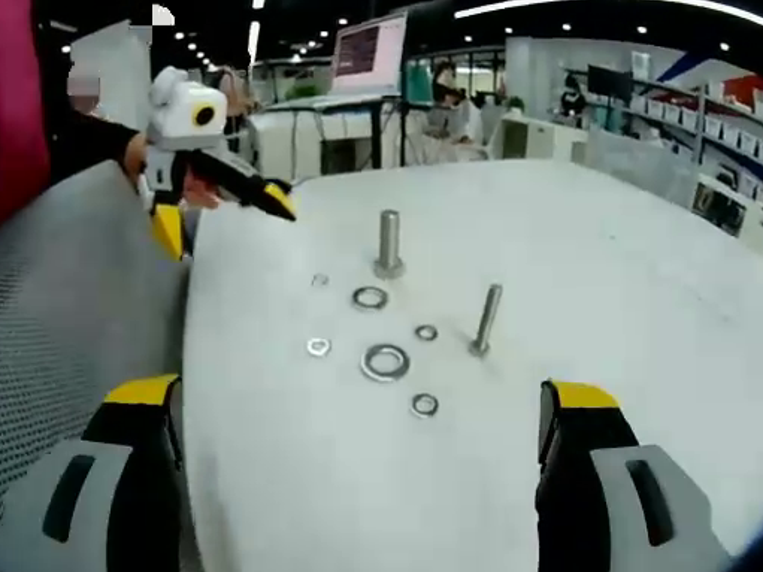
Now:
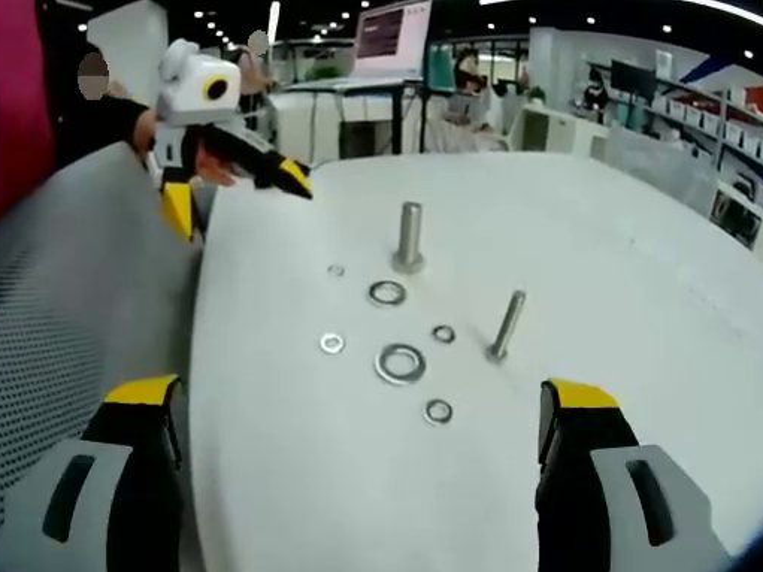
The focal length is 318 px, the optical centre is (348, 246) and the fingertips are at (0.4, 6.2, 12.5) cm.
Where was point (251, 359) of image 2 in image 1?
[241, 365]
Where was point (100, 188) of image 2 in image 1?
[93, 205]
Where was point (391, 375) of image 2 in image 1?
[377, 373]
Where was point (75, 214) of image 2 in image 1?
[70, 228]
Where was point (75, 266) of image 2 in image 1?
[71, 278]
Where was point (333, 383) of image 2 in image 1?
[322, 384]
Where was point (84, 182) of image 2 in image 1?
[77, 198]
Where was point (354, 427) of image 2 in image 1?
[343, 423]
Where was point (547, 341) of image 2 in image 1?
[531, 334]
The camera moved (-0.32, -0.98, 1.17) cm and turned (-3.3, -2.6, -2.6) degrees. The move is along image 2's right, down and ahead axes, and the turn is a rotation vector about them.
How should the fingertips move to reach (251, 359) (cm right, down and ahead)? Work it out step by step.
Match in image 1: (241, 365)
Lens distortion: small
With the camera's turn undone = (241, 365) rotated by (3.3, 2.6, 2.6) degrees = (254, 339)
Shift in y = 339 - 359 = -20 px
Pixels from centre = 339 - 246 = 93 px
Depth = (focal length * move down - pixels from centre * move ahead) / shift = (318 * (-0.98) - 93 * 1.17) / (-20) = (-311.64 - 108.81) / (-20) = -420.45 / (-20) = 21.0 cm
Right of the camera ≈ -6.9 cm
Down from the camera ≈ 8.1 cm
From the fingertips = (right, down, depth) - fingertips = (-6.9, 8.1, 21.0) - (0.4, 6.2, 12.5) = (-7.3, 1.9, 8.5) cm
Between the fingers? no
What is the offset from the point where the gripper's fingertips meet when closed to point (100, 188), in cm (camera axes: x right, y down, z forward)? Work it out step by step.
Match in image 1: (93, 205)
Lens distortion: too large to triangulate
Depth by eye ≈ 21.3 cm
Right of the camera ≈ -21.7 cm
Down from the camera ≈ -5.0 cm
From the fingertips = (right, down, depth) - fingertips = (-21.7, -5.0, 21.3) - (0.4, 6.2, 12.5) = (-22.1, -11.2, 8.8) cm
Between the fingers? no
